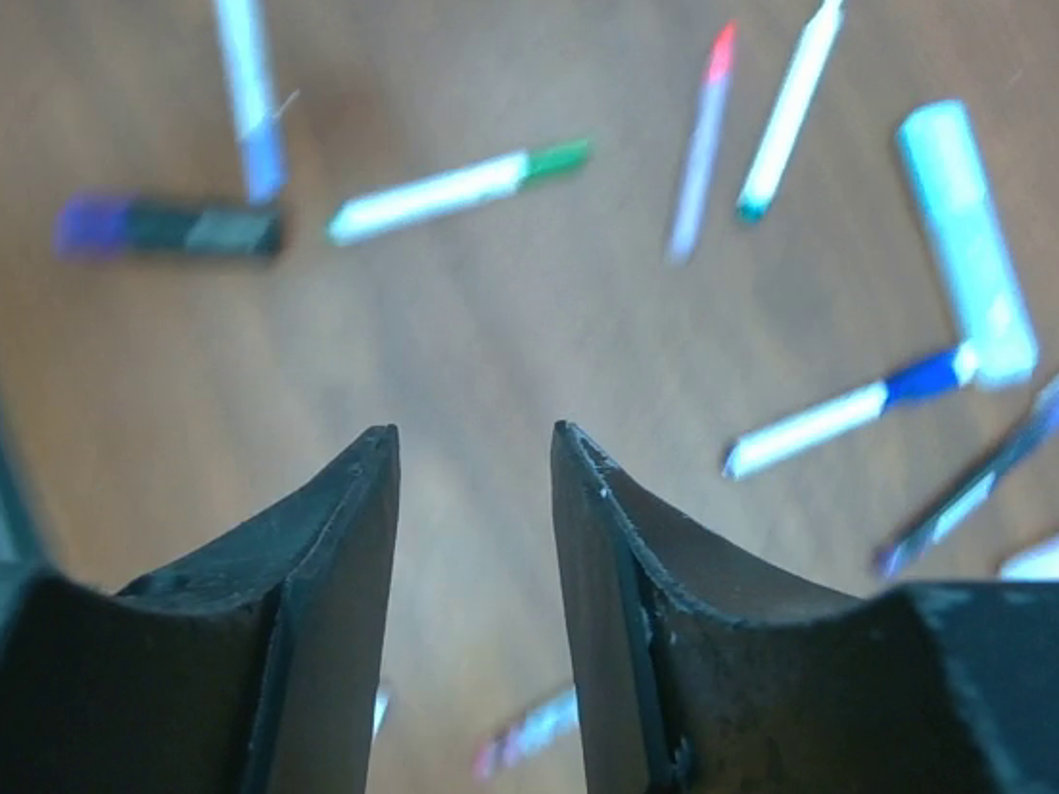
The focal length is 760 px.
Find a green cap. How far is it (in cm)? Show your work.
Position in the image: (564, 156)
Edge pixels: (528, 169), (590, 149)
Span in pixels = √((590 - 528)² + (169 - 149)²) = 65 px
Real span ≈ 2.9 cm
Distance from the camera = focal length × real span / span in pixels = 760 × 2.9 / 65 = 33.9 cm
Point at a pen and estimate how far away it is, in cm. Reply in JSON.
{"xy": [816, 41], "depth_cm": 32.5}
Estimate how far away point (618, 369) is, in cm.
33.7
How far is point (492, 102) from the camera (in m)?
0.35
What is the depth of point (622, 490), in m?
0.11
